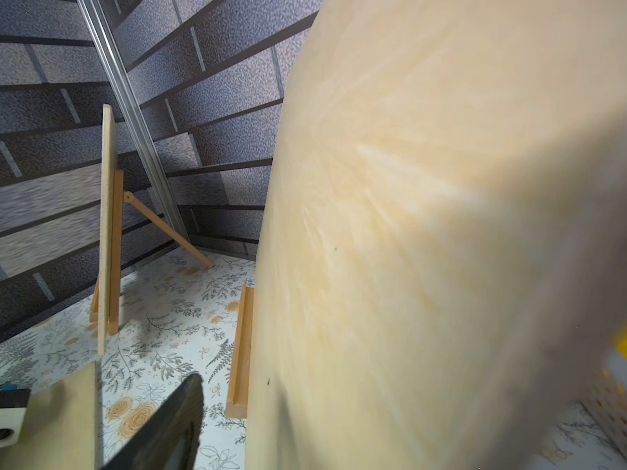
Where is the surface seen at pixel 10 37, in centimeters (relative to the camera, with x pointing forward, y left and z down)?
(50.0, 63.1, -38.3)

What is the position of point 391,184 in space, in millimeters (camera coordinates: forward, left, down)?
(65, -18, -11)

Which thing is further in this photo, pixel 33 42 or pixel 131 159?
pixel 131 159

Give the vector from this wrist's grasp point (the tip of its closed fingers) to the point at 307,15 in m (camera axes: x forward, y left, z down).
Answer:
(0.291, 0.004, -0.350)

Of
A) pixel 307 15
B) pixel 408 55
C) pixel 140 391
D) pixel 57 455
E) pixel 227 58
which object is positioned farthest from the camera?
pixel 227 58

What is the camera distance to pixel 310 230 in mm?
101

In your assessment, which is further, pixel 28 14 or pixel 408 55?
pixel 28 14

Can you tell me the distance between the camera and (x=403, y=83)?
0.220ft

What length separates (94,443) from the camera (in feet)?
0.897

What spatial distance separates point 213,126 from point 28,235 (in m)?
0.481

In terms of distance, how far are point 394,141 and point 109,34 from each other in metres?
0.899

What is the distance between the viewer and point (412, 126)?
61 millimetres

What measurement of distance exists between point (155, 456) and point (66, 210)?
2.583ft

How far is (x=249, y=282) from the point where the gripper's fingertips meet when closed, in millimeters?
459

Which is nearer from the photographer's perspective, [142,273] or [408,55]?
[408,55]

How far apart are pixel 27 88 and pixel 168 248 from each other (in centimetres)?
46.9

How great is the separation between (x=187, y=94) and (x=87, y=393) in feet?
1.820

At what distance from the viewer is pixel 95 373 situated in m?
0.375

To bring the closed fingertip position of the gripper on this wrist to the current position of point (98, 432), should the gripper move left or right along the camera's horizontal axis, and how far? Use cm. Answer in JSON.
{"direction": "left", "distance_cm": 24.8}

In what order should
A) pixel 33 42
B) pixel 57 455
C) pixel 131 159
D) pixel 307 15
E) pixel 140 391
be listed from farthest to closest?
pixel 131 159
pixel 33 42
pixel 307 15
pixel 140 391
pixel 57 455

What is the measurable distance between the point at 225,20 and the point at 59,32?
0.448 meters

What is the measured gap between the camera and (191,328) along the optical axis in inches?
17.15

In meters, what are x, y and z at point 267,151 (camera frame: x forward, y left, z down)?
(0.523, 0.095, -0.155)

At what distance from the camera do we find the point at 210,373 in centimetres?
34.1

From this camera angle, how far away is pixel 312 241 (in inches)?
3.87

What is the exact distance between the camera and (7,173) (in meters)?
0.512

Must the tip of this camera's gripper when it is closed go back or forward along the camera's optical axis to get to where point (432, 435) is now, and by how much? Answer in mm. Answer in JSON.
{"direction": "back", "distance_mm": 39}
